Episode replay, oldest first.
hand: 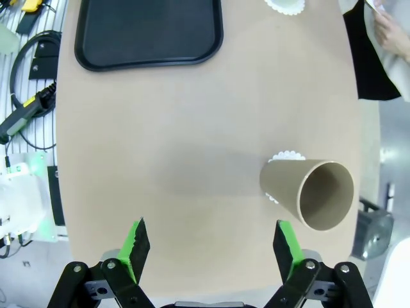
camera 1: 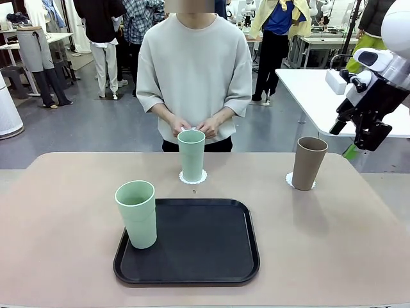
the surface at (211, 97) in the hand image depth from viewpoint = 0.376 m.
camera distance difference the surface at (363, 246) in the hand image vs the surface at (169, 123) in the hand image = 0.662 m.
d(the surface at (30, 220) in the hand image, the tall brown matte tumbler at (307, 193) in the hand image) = 0.596 m.
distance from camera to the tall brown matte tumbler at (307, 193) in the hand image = 0.342 m.
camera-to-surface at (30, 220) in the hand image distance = 0.432 m.
